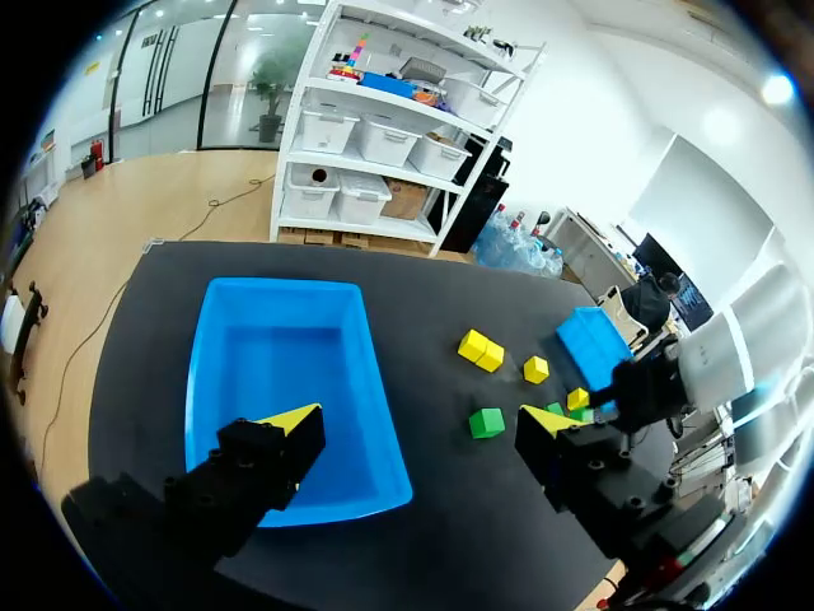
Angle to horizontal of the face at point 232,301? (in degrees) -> 89
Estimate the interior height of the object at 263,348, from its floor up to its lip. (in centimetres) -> 7
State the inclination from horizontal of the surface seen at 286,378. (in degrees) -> 1
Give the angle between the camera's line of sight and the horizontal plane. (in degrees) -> 41
